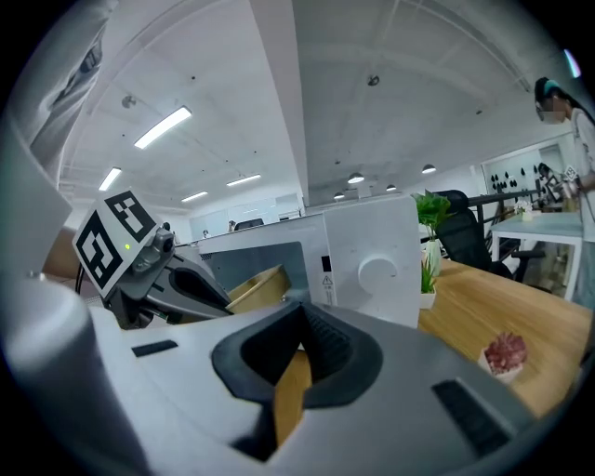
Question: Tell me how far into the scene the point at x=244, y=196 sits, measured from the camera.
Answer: 545.2 cm

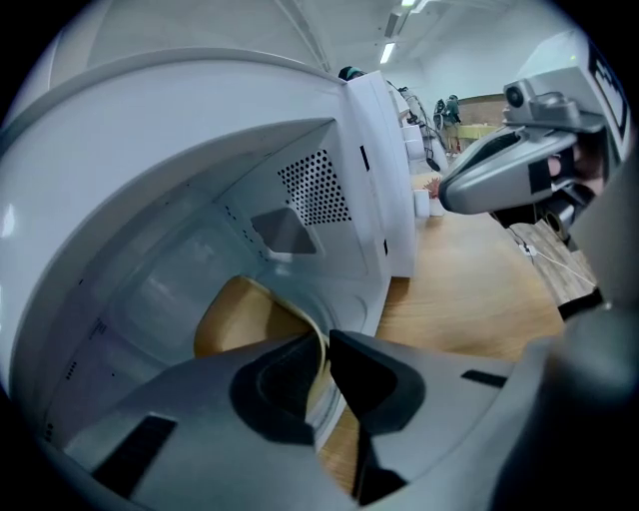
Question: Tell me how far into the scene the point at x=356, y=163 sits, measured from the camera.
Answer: 10.4 cm

